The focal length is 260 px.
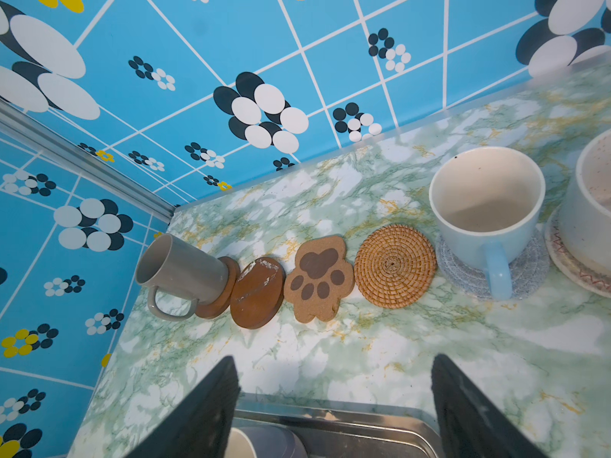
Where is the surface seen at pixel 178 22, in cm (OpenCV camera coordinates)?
(-18.6, -28.8, 39.6)

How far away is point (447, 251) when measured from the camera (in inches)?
11.33

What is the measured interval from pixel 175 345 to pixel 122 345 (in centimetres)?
18.3

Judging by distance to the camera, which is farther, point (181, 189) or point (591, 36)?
point (181, 189)

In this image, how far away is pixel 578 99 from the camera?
0.918 feet

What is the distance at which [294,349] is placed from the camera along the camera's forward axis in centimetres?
35.5

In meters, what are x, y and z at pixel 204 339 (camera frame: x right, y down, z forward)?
(-0.168, 0.178, 0.467)

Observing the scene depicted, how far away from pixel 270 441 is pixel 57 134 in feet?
2.458

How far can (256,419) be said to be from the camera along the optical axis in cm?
34.1

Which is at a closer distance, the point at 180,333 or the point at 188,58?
the point at 188,58

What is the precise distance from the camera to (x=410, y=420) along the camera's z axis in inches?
9.43

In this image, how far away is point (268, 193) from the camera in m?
0.559

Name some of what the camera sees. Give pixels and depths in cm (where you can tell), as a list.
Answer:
- pale coaster (458, 278): 27.0 cm
- paw coaster (319, 279): 37.5 cm
- grey steel cup (182, 271): 42.0 cm
- brown disc (257, 293): 42.7 cm
- light blue mug (485, 206)
- brown coaster (224, 297): 47.0 cm

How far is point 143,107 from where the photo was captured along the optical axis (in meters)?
0.537

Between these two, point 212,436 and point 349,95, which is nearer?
point 212,436

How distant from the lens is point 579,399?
7.30 inches

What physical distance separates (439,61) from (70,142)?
0.796 metres

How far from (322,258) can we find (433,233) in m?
0.160
